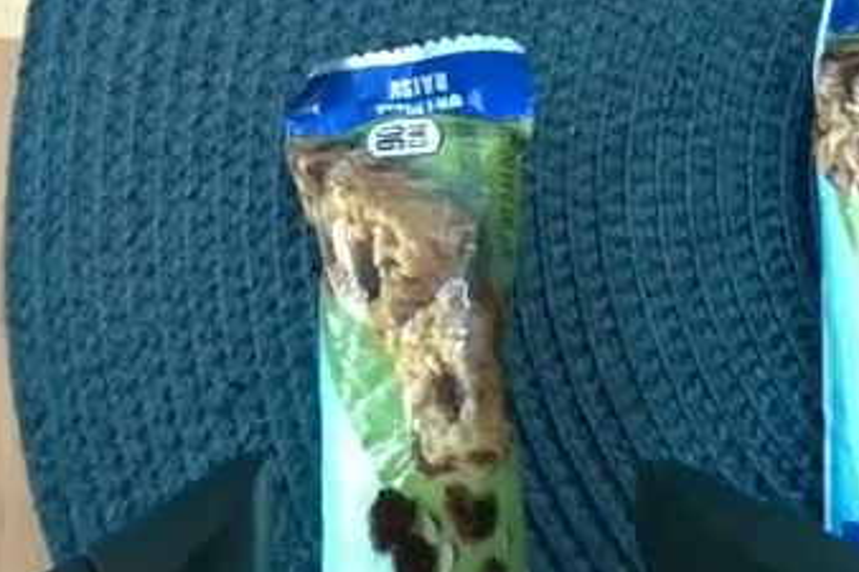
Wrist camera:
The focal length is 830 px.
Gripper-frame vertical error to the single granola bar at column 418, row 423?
up by 0.6 cm
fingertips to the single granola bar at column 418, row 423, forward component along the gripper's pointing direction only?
~1.0 cm
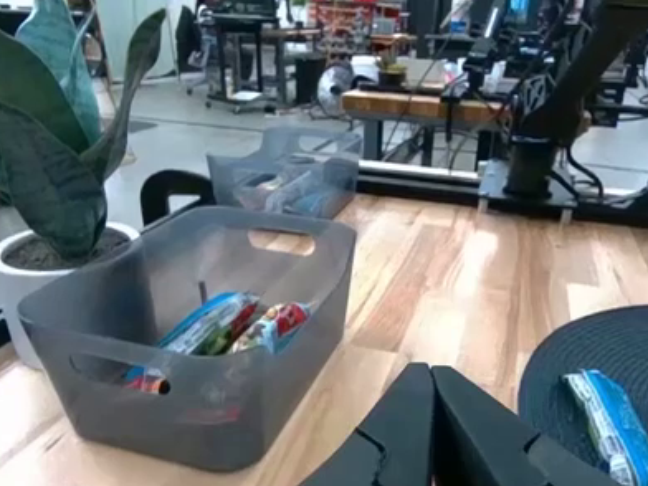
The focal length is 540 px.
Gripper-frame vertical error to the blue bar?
down by 11.7 cm
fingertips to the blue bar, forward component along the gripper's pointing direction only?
~16.1 cm
